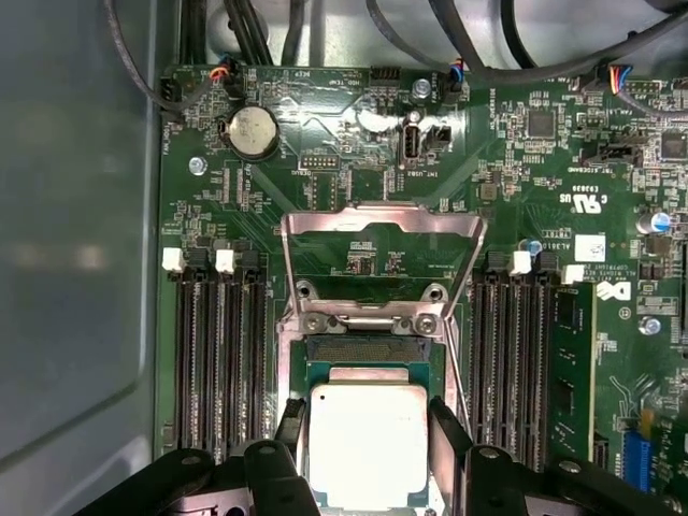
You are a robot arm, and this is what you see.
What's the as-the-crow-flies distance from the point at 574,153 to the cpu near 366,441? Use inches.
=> 5.8 in
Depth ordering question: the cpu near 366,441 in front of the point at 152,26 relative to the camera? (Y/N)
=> Y
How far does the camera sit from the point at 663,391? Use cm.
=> 18.1 cm
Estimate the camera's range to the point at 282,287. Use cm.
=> 18.0 cm
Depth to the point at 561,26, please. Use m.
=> 0.195 m
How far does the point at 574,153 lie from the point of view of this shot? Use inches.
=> 7.1 in
